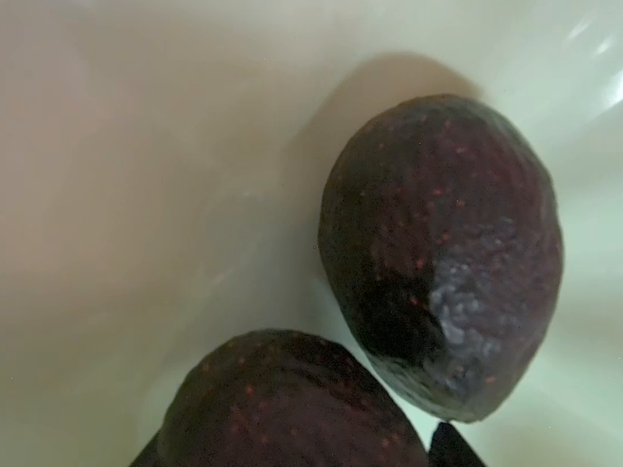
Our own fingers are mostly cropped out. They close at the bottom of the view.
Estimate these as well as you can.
Q1. Can you confirm the jaws are lined up with the dark avocado at pixel 428,334 to within 2 cm?
A1. no

Q2. What is the forward (approach-axis) distance from the jaw tips to the dark avocado at pixel 428,334? Tell me briefly.
A2. 1.2 cm from the fingertips.

